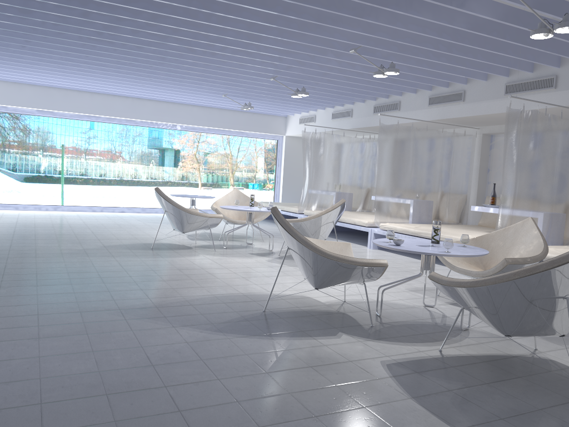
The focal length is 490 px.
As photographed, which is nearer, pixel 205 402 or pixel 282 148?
pixel 205 402

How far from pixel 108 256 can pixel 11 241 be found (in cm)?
153

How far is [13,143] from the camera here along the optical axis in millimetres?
10999

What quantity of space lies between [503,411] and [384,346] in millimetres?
866

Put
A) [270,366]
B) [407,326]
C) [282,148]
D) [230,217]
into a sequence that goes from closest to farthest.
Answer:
[270,366] < [407,326] < [230,217] < [282,148]

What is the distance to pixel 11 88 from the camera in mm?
9356

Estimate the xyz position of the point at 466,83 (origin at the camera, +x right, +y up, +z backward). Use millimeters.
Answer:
(2597, 1852, -7033)

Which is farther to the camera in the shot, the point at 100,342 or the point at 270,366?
the point at 100,342

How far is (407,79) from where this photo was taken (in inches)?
275

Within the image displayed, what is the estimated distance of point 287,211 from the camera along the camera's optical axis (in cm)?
989

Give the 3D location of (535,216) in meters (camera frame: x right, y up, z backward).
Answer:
(2.85, -0.03, -5.59)

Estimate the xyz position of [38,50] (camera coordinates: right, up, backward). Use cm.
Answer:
(-336, 221, -671)

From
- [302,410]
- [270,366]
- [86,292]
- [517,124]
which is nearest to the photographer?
[302,410]

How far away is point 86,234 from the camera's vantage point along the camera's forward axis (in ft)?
22.8

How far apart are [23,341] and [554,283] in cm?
274

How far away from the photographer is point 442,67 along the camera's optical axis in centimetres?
635

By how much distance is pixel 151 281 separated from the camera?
14.0 feet

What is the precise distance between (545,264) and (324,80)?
18.9 ft

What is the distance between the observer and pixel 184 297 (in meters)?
3.79

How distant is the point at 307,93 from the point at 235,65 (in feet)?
3.94

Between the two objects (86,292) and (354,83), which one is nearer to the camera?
(86,292)

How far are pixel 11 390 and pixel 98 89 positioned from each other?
8.63 metres

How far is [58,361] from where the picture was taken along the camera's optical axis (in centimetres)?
242
